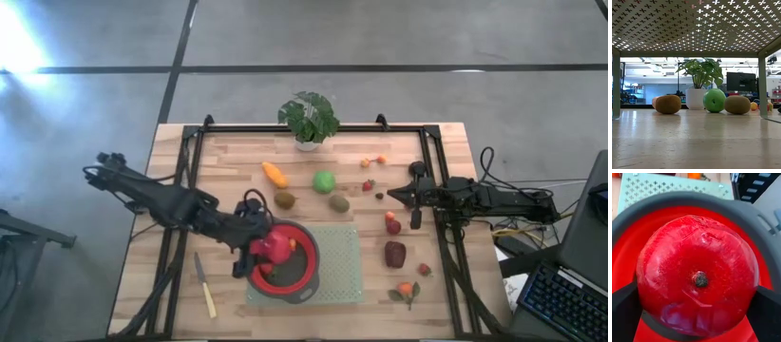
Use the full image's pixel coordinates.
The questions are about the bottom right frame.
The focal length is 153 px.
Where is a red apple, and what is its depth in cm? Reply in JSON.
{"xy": [697, 274], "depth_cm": 7.7}
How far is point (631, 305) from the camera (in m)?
0.08
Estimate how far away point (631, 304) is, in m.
0.08
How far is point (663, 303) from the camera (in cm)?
7.8
